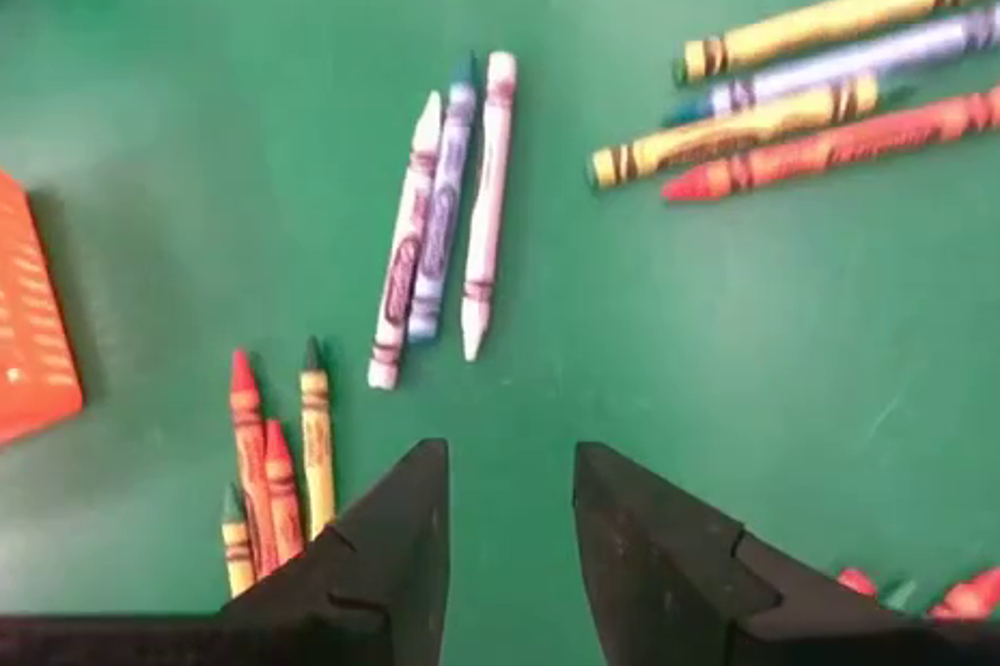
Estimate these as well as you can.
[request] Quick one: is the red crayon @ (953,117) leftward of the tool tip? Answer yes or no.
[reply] no
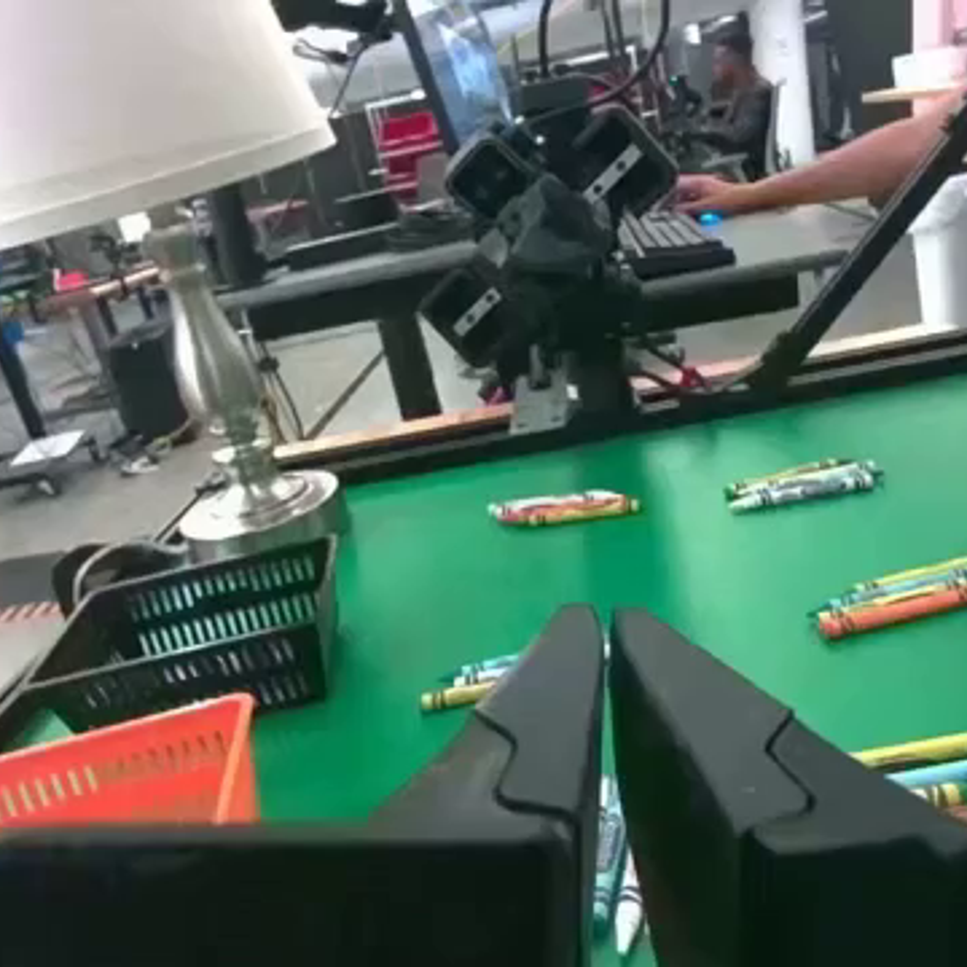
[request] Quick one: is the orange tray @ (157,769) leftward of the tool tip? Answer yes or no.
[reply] yes
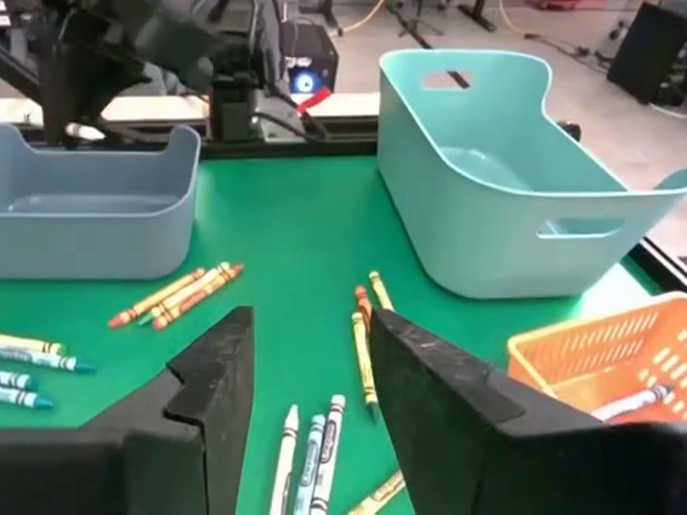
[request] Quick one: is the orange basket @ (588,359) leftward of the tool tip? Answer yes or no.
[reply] no
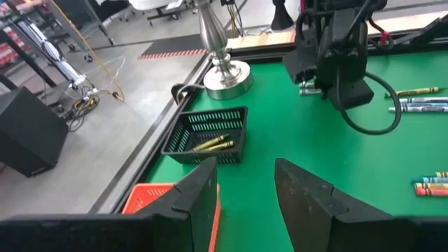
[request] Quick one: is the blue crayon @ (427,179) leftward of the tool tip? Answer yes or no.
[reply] no
